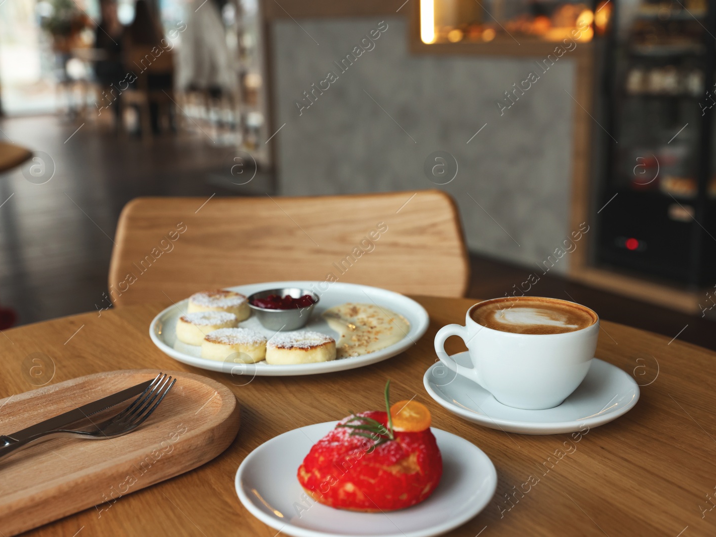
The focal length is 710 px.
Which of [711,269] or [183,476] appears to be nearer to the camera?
[183,476]

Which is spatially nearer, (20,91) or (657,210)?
(657,210)

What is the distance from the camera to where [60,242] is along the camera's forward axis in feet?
14.2

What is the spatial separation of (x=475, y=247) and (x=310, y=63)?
5.73 ft

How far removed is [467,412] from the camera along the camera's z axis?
620 mm

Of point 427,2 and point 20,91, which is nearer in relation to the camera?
point 427,2

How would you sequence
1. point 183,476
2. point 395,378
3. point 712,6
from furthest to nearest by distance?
point 712,6 > point 395,378 > point 183,476

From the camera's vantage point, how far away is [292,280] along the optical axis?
1.24 meters

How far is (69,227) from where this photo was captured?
15.4 ft

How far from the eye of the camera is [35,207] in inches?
211

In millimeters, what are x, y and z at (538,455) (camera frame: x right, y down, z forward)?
(148, 154, 585)

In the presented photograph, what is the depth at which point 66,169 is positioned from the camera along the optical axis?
6674 mm

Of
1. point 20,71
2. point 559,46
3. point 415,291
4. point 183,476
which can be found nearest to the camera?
point 183,476

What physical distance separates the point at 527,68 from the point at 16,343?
119 inches

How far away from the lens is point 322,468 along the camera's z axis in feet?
1.63

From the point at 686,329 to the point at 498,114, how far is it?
143 centimetres

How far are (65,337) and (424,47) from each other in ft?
11.0

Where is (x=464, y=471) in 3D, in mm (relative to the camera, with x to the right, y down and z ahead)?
(79, 150, 527)

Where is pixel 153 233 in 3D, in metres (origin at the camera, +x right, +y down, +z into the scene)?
(-0.36, -0.06, 1.23)

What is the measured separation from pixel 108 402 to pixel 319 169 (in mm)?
4296

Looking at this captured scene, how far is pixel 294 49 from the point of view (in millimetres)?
4811

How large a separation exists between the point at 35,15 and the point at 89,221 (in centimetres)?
788

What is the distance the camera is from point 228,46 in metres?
7.77
